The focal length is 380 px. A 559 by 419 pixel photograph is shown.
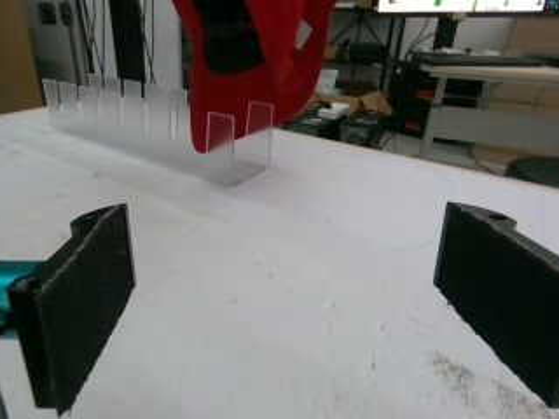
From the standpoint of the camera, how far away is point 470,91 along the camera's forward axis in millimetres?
2287

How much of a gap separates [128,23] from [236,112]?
1.253m

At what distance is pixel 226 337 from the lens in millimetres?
191

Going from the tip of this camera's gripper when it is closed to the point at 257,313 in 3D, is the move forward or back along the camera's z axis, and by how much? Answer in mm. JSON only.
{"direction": "forward", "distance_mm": 96}

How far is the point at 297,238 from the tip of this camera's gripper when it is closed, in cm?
16.9

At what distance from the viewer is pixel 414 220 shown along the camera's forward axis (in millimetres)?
316

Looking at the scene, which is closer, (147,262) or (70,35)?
(147,262)

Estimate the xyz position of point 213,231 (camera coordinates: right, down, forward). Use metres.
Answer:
(-0.049, 0.016, 0.280)

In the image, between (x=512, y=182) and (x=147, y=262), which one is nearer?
(x=147, y=262)

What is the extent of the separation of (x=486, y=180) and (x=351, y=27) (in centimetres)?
308.5

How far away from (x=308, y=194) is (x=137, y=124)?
0.191 m

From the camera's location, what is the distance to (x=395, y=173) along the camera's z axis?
40.9cm

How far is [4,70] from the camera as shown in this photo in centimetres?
160.4

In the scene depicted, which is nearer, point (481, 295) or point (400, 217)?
point (481, 295)

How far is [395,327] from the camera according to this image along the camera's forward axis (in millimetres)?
208

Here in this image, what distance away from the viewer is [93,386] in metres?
0.159

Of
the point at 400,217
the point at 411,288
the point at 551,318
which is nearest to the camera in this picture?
the point at 551,318

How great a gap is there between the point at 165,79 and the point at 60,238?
2403mm

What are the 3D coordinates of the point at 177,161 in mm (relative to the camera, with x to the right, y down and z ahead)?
(-103, -48, 372)

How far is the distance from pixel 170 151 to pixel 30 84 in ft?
5.971

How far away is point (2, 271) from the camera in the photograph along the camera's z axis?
0.071 m

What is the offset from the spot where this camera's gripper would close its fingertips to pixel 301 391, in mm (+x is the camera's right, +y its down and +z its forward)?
(11, 74, 55)

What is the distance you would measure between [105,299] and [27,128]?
1.682 feet

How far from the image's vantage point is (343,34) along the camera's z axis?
316.6 centimetres

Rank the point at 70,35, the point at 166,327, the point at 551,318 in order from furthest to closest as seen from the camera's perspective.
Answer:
1. the point at 70,35
2. the point at 166,327
3. the point at 551,318

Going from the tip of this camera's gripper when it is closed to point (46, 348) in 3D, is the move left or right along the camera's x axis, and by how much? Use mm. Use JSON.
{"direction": "left", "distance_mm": 38}

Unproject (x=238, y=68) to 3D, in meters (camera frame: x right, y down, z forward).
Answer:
(-0.033, -0.112, 0.300)
